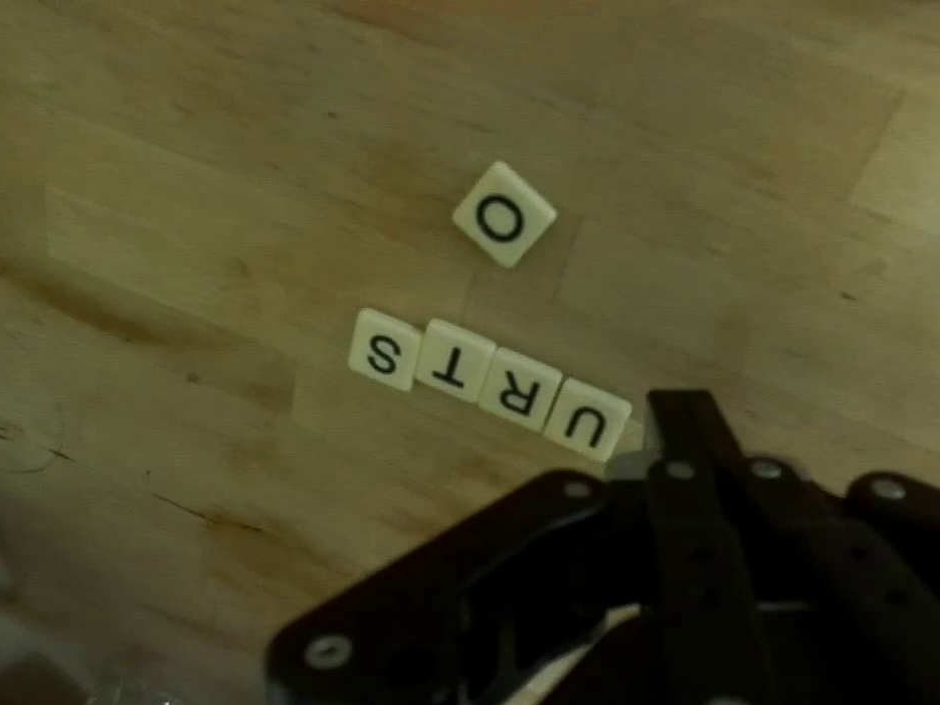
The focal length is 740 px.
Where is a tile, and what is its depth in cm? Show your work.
Location: (503, 214)
Edges: (474, 188), (534, 243)
Size in the image = sqrt((534 - 474)**2 + (243 - 188)**2) = 81 px
Actual size ~ 1.9 cm
Distance = focal length * actual size / size in the image = 740 * 1.9 / 81 = 17.4 cm
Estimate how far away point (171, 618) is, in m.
0.286
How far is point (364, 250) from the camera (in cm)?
18.9
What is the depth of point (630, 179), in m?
0.164
